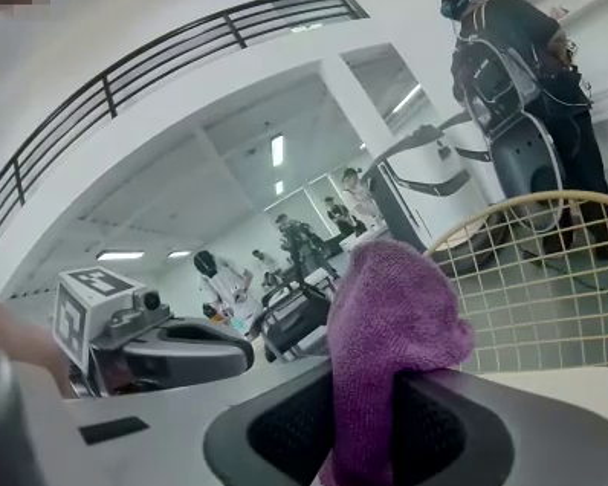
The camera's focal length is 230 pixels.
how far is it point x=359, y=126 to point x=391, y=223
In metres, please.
1.194 metres
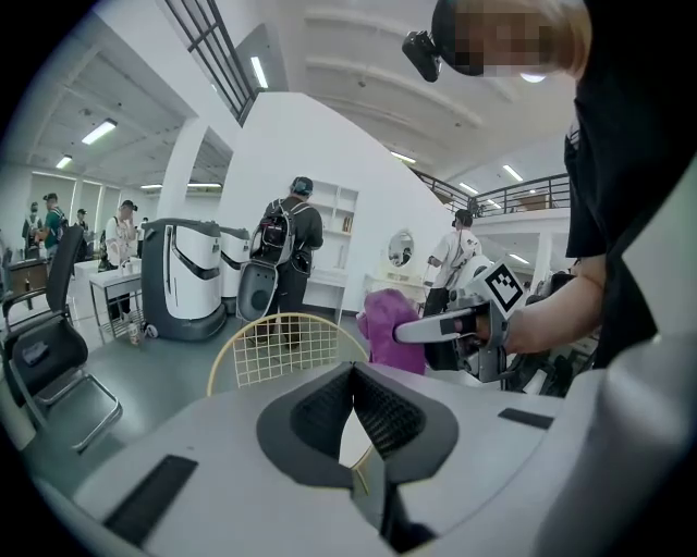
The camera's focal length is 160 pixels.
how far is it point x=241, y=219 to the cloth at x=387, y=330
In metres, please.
2.723 metres
